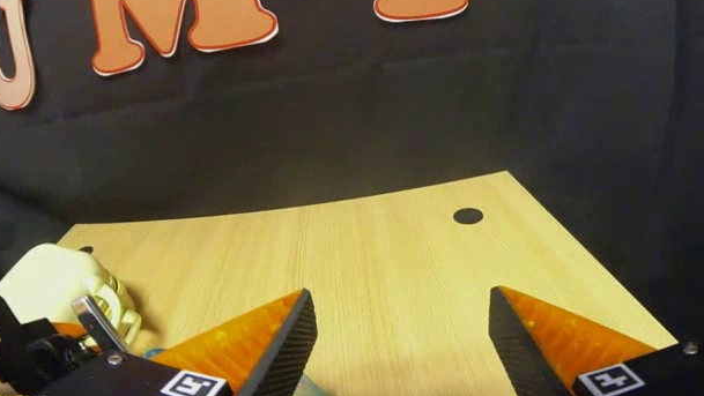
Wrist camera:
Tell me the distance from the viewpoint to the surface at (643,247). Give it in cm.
57.8
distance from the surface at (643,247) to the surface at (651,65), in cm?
41.1
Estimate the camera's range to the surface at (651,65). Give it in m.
0.424
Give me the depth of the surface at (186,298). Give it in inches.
21.1
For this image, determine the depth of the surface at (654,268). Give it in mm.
567
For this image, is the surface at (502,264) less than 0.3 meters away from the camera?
No
